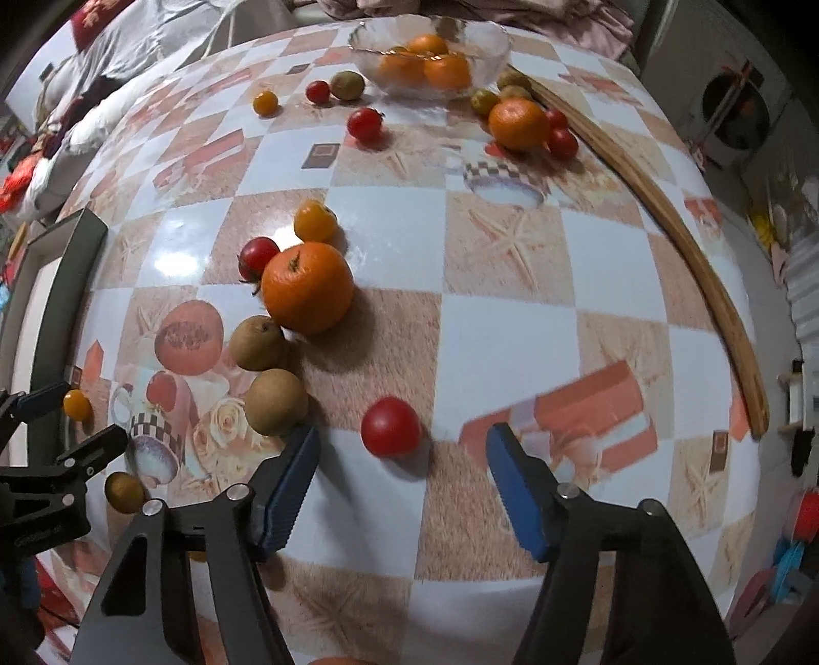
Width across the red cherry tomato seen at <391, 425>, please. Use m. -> around 0.022 m
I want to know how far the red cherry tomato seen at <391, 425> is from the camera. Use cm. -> around 10.7 cm
